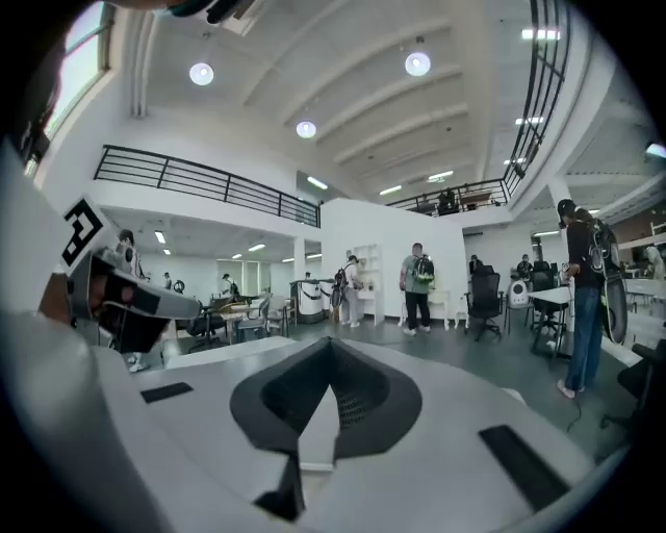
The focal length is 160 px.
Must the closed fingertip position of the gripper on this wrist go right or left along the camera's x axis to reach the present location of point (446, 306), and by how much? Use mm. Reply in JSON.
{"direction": "right", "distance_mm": 2096}

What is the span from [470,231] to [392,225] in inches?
109.00

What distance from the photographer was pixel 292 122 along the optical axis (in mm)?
4117

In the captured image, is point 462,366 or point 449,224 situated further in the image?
point 449,224

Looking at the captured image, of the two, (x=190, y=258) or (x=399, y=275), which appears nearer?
(x=399, y=275)

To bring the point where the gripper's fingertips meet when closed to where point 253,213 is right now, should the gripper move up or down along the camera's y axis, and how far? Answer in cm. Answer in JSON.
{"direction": "up", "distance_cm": 125.2}

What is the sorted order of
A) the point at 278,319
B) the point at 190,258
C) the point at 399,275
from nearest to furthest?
the point at 278,319
the point at 399,275
the point at 190,258

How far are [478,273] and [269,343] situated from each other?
10.522 ft

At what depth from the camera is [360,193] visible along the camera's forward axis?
24.783 feet

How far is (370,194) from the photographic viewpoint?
8.173 metres

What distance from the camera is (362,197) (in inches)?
302.45

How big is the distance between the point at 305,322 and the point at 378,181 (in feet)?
24.060

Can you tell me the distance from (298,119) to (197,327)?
615.2 cm

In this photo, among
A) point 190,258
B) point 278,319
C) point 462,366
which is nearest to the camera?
point 462,366

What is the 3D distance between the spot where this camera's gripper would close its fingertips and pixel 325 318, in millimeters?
4035

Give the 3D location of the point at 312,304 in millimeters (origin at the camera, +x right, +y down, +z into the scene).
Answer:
(-507, 964, 3634)

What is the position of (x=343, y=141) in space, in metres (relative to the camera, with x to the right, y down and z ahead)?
(0.371, -4.635, 5.032)

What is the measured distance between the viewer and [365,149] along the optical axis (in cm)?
520.8

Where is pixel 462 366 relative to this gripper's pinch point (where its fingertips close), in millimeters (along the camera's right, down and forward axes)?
(1448, 1105, 1168)

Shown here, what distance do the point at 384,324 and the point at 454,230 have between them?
2.484 meters

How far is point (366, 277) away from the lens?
3860 millimetres

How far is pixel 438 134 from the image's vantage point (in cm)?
406.9

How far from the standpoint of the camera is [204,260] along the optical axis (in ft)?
20.459

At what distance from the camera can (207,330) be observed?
171.6cm

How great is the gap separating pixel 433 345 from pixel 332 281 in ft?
9.270

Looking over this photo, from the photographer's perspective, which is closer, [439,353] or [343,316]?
[439,353]

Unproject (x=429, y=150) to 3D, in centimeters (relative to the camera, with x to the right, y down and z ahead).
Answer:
(369.2, -440.7, 475.3)
